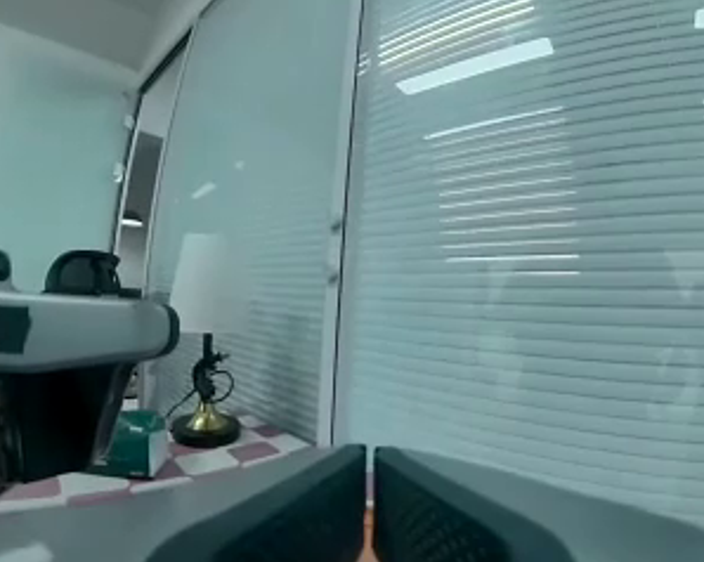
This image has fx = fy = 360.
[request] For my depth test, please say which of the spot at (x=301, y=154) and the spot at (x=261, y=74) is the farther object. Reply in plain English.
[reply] Farther: the spot at (x=261, y=74)
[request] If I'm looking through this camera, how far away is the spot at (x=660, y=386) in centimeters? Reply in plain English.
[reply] Depth: 32.1 cm.
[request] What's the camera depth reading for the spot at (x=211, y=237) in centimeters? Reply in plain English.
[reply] I'd estimate 60.4 cm.
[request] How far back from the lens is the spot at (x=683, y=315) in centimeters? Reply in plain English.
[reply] Depth: 31.1 cm.
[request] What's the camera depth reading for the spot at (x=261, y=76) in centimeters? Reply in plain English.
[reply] Maybe 92.2 cm.
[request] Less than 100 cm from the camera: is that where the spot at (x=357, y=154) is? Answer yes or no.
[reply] Yes.
